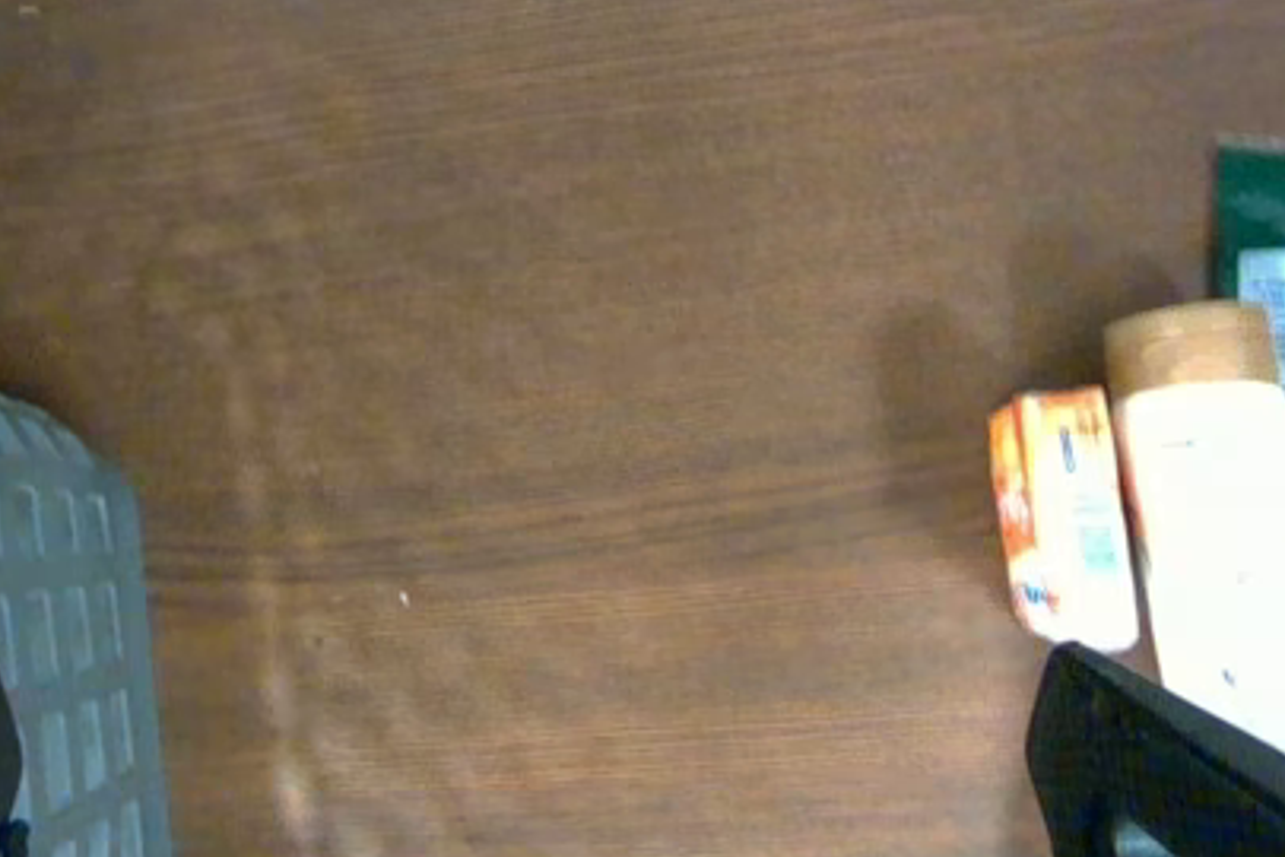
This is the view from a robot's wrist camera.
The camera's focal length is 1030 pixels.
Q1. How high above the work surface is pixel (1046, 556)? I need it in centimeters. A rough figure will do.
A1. About 5 centimetres.

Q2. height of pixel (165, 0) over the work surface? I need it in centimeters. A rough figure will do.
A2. About 0 centimetres.

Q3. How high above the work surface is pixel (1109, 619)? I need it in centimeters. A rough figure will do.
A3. About 5 centimetres.

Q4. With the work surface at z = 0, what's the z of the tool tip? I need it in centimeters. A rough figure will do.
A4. About 29 centimetres.

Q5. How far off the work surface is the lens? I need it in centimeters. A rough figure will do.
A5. About 39 centimetres.

